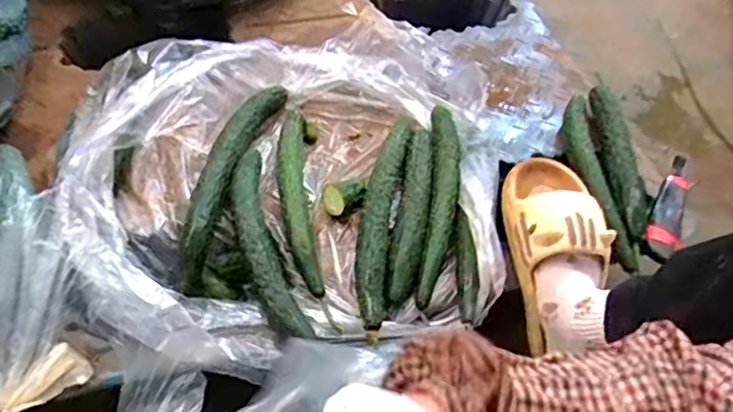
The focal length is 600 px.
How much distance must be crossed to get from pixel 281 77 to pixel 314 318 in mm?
377

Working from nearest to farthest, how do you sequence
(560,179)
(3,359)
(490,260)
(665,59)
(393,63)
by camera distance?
(3,359), (490,260), (560,179), (393,63), (665,59)

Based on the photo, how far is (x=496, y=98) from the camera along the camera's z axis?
2.876 feet

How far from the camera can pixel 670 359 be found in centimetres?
32.0

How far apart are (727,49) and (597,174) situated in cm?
67.9

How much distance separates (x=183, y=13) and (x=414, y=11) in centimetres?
37.8

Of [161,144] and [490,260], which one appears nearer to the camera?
[490,260]

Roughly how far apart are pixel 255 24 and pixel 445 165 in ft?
1.343

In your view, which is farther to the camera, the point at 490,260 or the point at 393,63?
the point at 393,63

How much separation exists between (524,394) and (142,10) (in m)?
0.821

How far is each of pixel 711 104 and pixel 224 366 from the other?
3.368ft

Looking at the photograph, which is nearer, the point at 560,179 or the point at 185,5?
the point at 560,179

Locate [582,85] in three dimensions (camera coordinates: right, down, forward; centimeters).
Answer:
(32.7, -18.2, 91.5)

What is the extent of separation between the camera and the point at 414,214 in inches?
26.93

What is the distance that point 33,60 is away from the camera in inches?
32.50

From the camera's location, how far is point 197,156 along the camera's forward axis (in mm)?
767

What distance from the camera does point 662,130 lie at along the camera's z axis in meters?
1.090

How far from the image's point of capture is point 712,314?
0.462 m

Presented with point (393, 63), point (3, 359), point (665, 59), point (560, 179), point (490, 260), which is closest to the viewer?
point (3, 359)

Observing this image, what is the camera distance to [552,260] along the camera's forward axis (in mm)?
656

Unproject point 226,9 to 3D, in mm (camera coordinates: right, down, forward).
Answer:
(-211, -295, 910)

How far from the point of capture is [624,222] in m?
0.714

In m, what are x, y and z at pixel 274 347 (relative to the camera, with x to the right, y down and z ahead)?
(-0.094, 0.144, 0.617)
